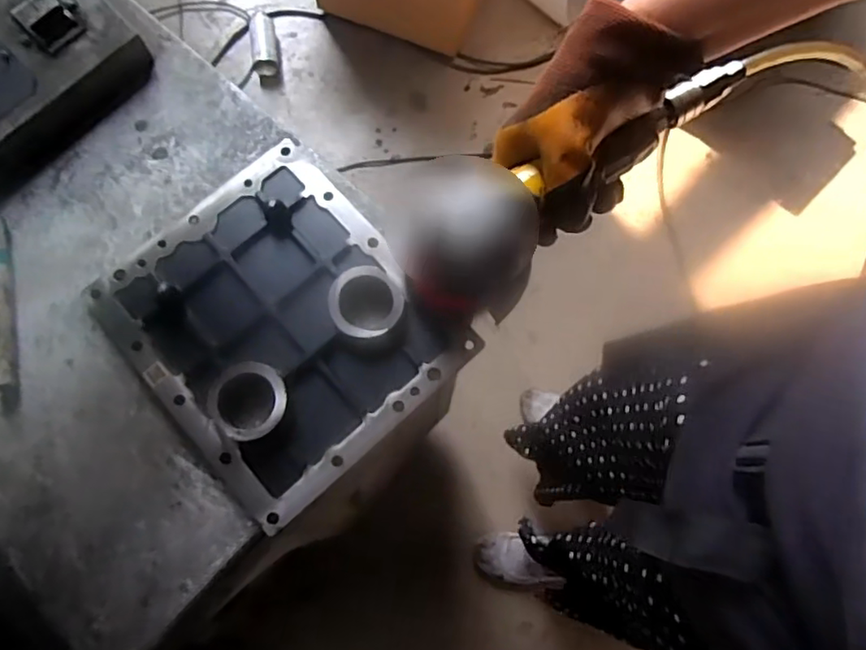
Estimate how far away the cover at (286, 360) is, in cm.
47.0
